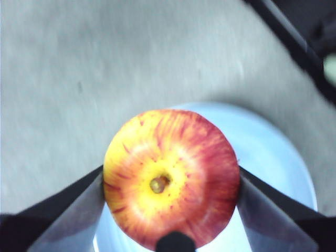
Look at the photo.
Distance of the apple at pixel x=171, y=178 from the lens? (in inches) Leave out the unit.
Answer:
4.2
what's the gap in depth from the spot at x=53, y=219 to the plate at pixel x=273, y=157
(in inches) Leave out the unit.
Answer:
6.4
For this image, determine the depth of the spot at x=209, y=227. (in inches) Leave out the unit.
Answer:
4.1
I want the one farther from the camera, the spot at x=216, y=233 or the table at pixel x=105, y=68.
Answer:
table at pixel x=105, y=68
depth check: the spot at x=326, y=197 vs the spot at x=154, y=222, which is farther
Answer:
spot at x=326, y=197
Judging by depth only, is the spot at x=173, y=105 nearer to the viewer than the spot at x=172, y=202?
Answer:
no
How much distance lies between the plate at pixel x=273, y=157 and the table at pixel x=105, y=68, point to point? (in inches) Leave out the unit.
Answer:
7.5
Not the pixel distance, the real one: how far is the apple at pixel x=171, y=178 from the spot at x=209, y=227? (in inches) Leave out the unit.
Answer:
1.1
